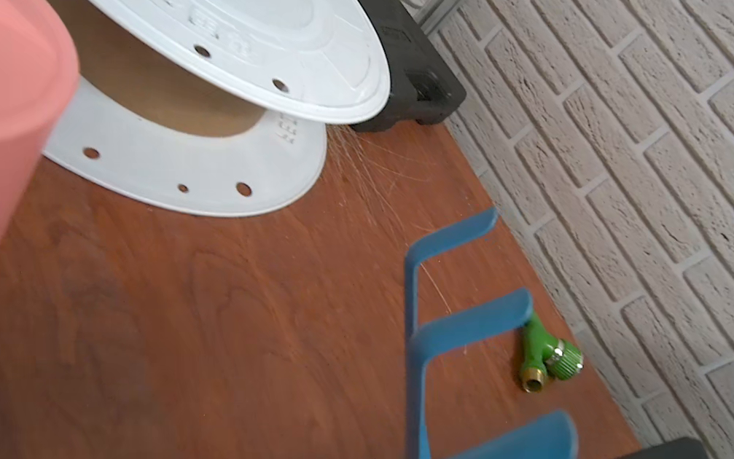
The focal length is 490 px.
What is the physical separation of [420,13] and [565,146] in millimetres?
309

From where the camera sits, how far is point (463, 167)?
2.147 ft

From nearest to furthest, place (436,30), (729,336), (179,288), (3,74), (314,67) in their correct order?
(3,74), (179,288), (314,67), (729,336), (436,30)

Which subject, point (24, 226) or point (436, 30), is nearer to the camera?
point (24, 226)

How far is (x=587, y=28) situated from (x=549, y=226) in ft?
0.874

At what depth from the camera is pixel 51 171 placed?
29.0 cm

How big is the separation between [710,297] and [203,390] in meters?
0.588

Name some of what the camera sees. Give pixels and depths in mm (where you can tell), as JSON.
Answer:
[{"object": "fork", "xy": [463, 336]}, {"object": "bench", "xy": [149, 393], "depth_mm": 263}, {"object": "green nozzle", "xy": [546, 358], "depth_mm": 515}]

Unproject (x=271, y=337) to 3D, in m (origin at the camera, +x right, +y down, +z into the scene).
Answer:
(-0.058, 0.064, 0.325)

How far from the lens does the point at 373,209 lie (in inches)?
18.35

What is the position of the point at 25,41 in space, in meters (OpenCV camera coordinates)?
(-0.112, -0.059, 0.174)

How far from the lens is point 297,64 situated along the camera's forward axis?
31.5cm

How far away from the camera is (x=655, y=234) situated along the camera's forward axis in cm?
60.2

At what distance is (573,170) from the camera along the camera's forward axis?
66.4 centimetres

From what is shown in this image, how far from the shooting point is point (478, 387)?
43.5 cm

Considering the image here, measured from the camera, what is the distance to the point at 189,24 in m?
0.265

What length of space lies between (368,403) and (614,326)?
1.482 feet

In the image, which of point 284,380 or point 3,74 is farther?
point 284,380
